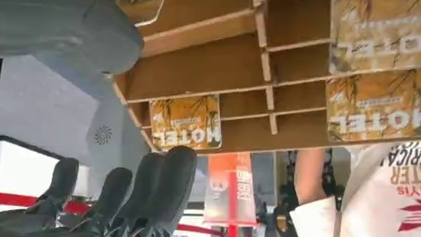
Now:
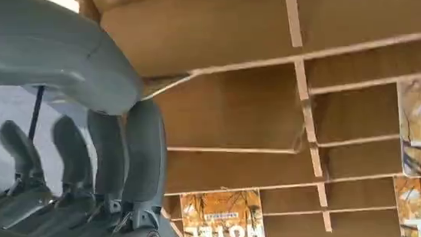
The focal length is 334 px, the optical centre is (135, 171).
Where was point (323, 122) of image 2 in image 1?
[272, 29]
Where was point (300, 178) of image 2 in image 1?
[252, 82]
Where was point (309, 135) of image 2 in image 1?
[261, 40]
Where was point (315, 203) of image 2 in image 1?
[264, 107]
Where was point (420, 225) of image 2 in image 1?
[342, 121]
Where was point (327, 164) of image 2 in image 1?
[275, 69]
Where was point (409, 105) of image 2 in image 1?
[339, 12]
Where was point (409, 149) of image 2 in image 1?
[336, 50]
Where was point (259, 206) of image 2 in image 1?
[217, 111]
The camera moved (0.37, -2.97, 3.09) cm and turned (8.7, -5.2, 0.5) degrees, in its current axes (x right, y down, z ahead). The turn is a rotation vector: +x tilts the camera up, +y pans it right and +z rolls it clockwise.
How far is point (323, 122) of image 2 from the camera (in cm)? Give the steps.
Same point in image 1: (272, 29)
Lens distortion: small
Without the rotation = (272, 29) rotated by (-8.7, 5.2, -0.5) degrees = (300, 80)
Parallax in y = 80 − 122 = -42 px
Pixels from centre = 80 − 171 = -91 px
Depth = (focal length × move down − pixels from centre × move ahead) / parallax = (334 × (-2.97) − (-91) × 3.09) / (-42) = (-991.98 − (-281.19)) / (-42) = -710.79 / (-42) = 16.9 cm
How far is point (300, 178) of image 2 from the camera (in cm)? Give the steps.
Same point in image 1: (252, 82)
Lens distortion: small
Without the rotation = (252, 82) rotated by (-8.7, 5.2, -0.5) degrees = (283, 131)
Parallax in y = 131 − 178 = -47 px
Pixels from centre = 131 − 171 = -40 px
Depth = (focal length × move down − pixels from centre × move ahead) / parallax = (334 × (-2.97) − (-40) × 3.09) / (-47) = (-991.98 − (-123.6)) / (-47) = -868.38 / (-47) = 18.5 cm
